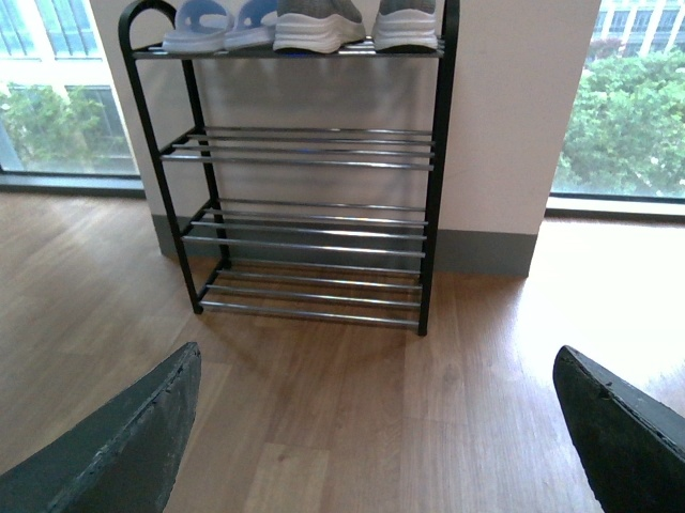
### Is the separation between pixel column 210, row 469 and the camera under 160 centimeters?
yep

### Please report the distance between the lens and pixel column 201, row 155. Answer in cm.
92.3 centimeters

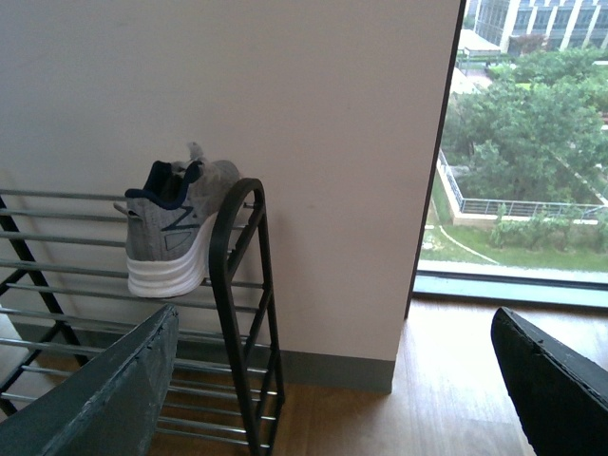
### Is the separation between the white wall at pixel column 332, row 114 and the camera under 40 centimeters?
nope

### Please report the distance between the lens and pixel column 491, row 152. Answer in cm.
90.9 centimeters

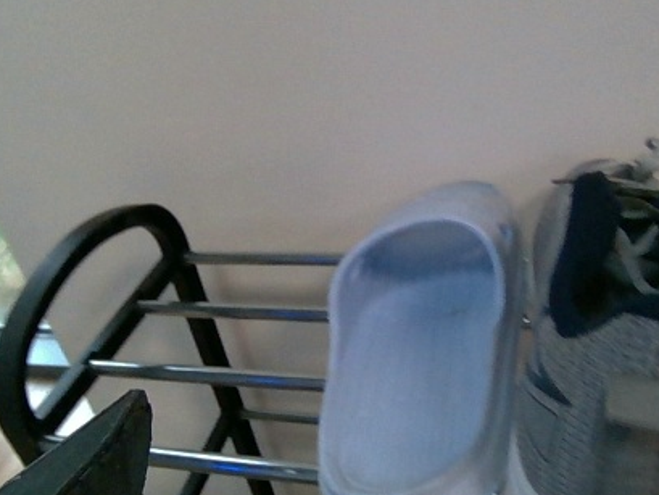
### Is the separation between the grey sneaker at pixel column 630, row 408 and the camera under 9 centimeters?
nope

### Please report the distance between the lens and pixel column 519, row 44. Answer in cm.
36.5 centimeters

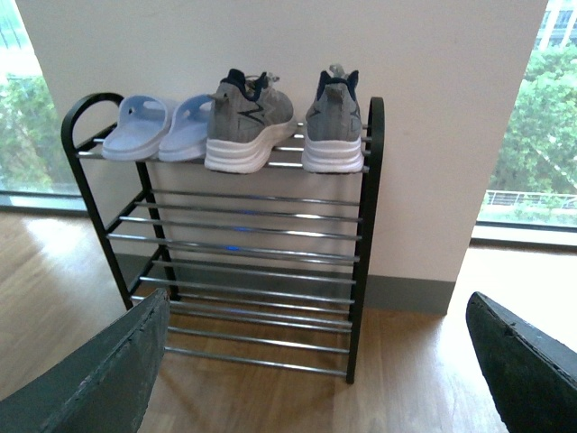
### Is the separation between the black shoe rack at pixel column 365, row 225 and the camera under 40 centimeters?
nope

### Please report the distance between the lens and pixel column 506, row 75. Answer in cm.
57.4 centimeters

